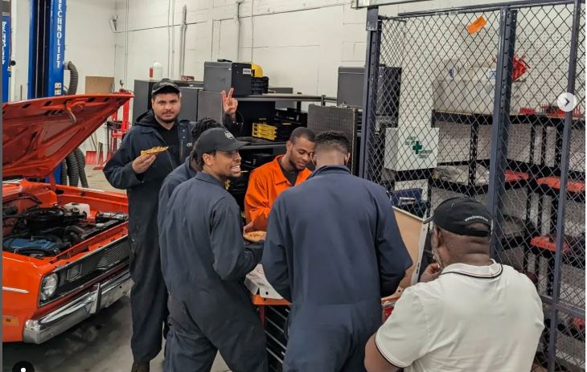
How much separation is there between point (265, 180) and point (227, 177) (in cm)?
124

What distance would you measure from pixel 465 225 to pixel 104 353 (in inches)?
130

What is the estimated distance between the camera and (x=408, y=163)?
4109 mm

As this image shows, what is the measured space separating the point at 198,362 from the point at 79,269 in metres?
1.37

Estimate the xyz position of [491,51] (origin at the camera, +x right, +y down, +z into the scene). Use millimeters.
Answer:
(1721, -1173, 4723)

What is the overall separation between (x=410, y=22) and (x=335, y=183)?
126 inches

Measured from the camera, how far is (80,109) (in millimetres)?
4133

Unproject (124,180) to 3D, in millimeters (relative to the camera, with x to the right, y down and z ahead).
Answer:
(-1160, -39, 3727)

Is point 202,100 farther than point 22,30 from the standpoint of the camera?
No

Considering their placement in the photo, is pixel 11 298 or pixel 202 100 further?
pixel 202 100

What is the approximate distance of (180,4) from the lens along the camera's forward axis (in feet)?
36.4

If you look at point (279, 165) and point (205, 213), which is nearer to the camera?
point (205, 213)

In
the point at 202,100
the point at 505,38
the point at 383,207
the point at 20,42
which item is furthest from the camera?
the point at 20,42

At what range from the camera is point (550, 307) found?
118 inches

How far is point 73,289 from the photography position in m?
3.76

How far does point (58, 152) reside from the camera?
15.2 feet

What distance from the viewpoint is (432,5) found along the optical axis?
19.3 feet

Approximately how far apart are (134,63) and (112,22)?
1.64 metres

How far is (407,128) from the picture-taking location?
411 cm

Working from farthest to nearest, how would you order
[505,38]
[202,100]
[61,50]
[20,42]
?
[20,42], [61,50], [202,100], [505,38]

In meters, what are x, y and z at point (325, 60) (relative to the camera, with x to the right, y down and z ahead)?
(0.44, -1.75, 7.59)

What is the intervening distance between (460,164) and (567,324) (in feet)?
5.88

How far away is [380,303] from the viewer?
2557mm
